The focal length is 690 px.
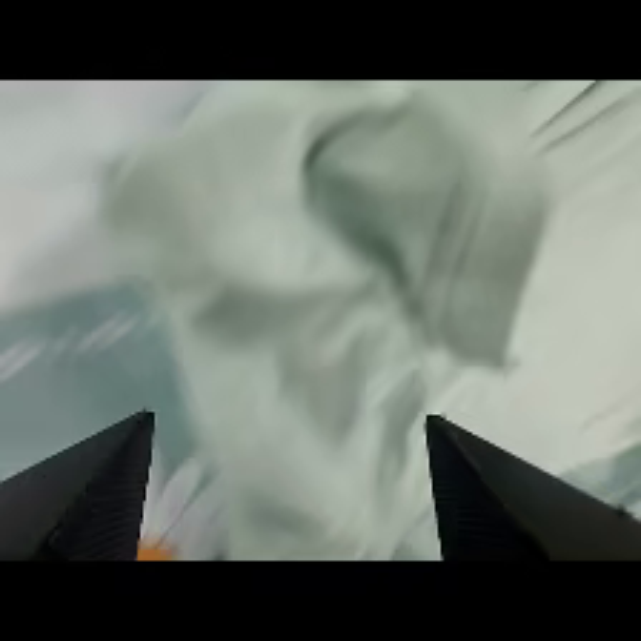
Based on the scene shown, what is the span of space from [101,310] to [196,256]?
4.1 centimetres

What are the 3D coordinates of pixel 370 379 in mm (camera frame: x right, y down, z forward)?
(34, 22, 322)

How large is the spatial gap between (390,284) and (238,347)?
8.1cm

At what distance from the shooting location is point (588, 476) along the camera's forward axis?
45.0 centimetres

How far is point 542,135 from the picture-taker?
34.8 cm

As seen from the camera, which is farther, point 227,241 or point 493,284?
point 493,284

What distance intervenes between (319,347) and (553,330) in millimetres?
162

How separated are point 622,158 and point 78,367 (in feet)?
1.04

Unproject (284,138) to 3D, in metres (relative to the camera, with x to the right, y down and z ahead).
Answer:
(-0.006, -0.076, 0.269)

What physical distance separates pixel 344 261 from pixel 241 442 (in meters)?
0.09

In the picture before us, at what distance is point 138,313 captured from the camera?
25.2 cm

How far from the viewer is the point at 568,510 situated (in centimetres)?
8.5

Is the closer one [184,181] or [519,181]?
[184,181]

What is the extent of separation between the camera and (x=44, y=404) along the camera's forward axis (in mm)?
241

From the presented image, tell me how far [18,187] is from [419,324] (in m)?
0.19

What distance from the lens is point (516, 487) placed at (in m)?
0.09

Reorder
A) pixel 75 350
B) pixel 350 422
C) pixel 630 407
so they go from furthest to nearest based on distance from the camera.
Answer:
pixel 630 407, pixel 350 422, pixel 75 350

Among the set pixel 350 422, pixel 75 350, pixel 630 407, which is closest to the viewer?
pixel 75 350

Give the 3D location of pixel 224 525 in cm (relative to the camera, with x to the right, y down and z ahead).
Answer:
(-3.2, 8.4, 29.9)

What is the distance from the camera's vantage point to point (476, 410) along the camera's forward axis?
370 millimetres

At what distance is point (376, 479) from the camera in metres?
0.34

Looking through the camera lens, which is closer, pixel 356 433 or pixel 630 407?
pixel 356 433

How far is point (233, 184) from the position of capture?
26.2cm
